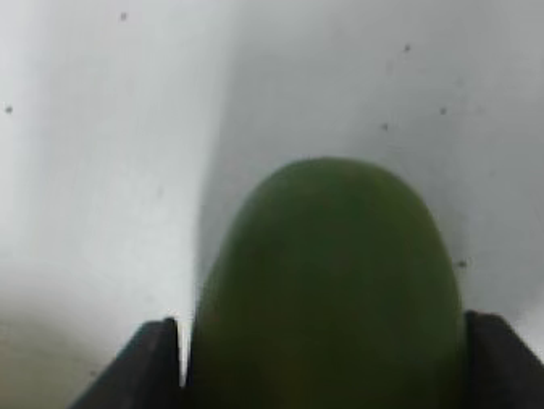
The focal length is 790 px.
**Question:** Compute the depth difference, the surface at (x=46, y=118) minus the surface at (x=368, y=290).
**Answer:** around 3.6 cm

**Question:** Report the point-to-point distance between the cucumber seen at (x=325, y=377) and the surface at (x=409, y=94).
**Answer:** around 5.0 cm

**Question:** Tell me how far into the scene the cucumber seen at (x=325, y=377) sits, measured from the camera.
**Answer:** around 9.9 cm

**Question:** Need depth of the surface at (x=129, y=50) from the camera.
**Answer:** around 13.2 cm

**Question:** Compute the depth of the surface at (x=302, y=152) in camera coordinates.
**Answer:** around 13.2 cm

